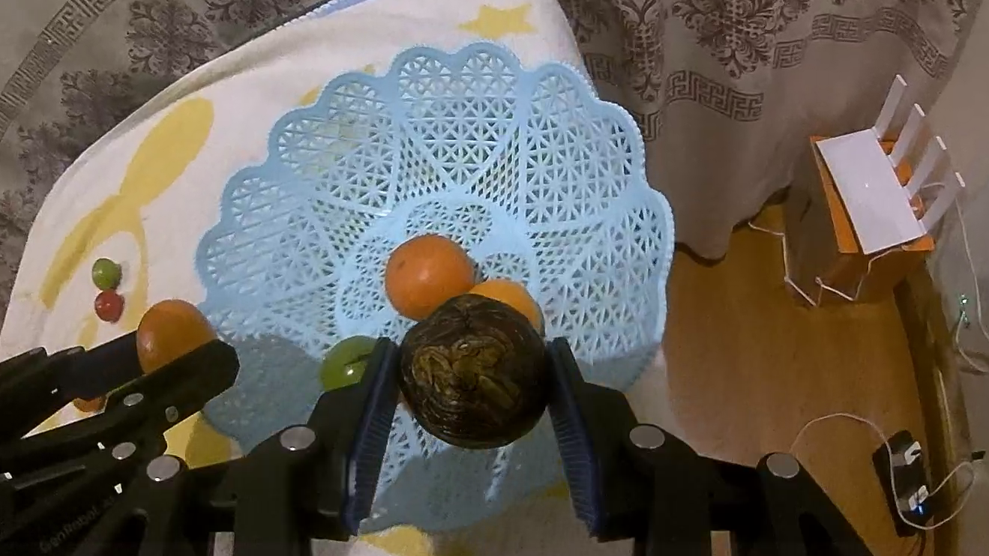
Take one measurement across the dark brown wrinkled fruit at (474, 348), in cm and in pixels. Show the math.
Physical size ≈ 4.1 cm
Edges: (473, 450), (476, 292)
Size in pixels = √((476 - 473)² + (450 - 292)²) = 158 px
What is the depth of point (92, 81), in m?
0.453
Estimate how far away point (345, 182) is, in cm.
24.7
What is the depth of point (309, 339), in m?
0.220
